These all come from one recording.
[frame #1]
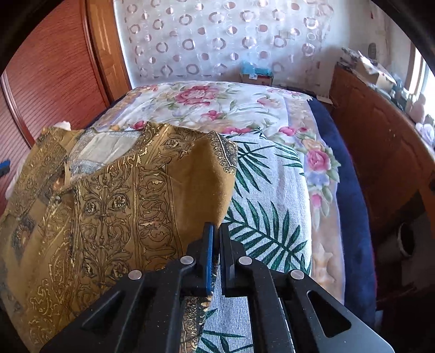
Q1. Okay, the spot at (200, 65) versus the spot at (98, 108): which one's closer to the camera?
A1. The spot at (98, 108)

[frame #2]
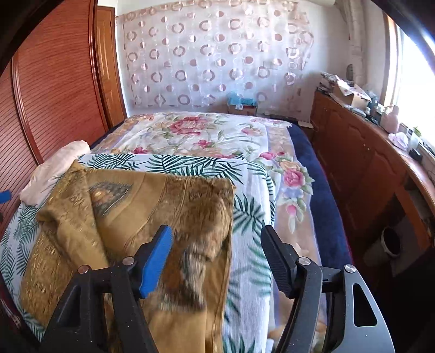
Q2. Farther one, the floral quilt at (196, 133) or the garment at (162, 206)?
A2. The floral quilt

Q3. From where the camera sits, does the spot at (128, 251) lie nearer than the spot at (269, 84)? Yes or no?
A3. Yes

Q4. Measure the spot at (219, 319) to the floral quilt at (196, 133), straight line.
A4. Around 101.9cm

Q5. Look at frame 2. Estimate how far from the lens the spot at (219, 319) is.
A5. Around 14.3cm

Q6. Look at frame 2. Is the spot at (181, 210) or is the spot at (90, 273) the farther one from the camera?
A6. The spot at (181, 210)

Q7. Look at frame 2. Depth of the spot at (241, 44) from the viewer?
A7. Around 130.7cm

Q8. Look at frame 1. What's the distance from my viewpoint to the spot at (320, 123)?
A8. Around 72.3cm

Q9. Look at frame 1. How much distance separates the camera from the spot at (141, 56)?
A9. Around 139.9cm

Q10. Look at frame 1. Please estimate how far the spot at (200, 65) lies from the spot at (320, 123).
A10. Around 140.1cm

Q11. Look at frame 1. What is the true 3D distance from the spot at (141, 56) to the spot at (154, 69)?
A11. Around 24.6cm

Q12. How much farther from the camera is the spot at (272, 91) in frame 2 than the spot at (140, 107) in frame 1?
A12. 75.6cm

